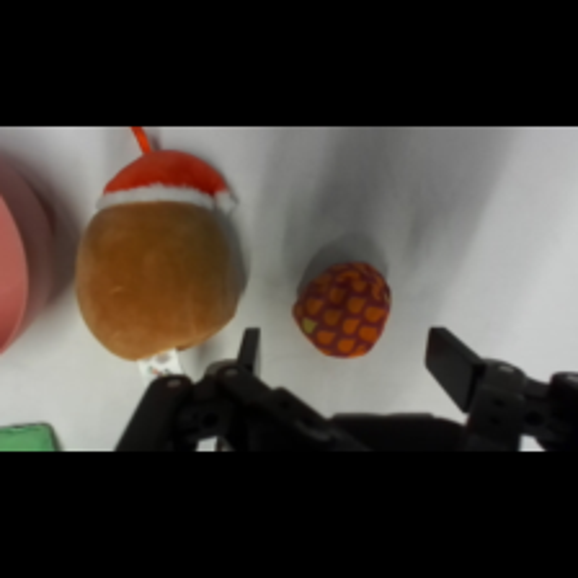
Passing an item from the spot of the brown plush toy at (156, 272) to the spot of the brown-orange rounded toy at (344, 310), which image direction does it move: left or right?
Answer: right
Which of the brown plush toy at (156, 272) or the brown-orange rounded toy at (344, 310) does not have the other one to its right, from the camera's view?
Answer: the brown-orange rounded toy
